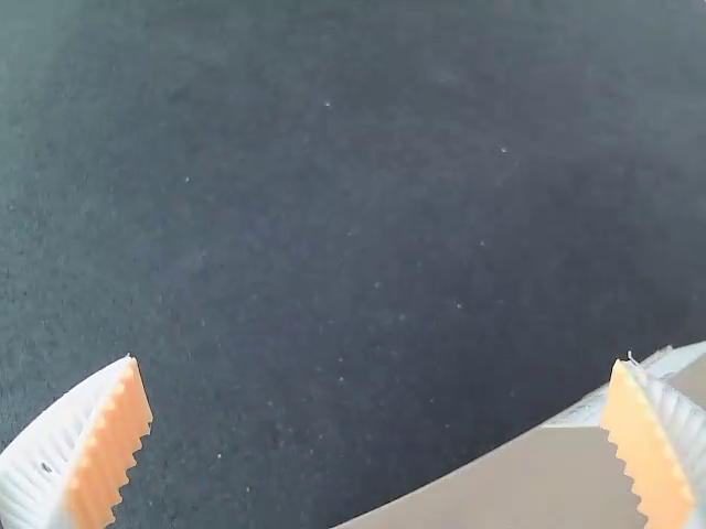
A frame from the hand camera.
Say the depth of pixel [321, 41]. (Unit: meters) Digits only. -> 0.42
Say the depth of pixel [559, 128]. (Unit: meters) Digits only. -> 0.41
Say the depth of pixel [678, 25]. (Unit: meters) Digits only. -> 0.52
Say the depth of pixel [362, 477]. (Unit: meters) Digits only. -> 0.29
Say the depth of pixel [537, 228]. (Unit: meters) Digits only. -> 0.37
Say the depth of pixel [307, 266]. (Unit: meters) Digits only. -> 0.34
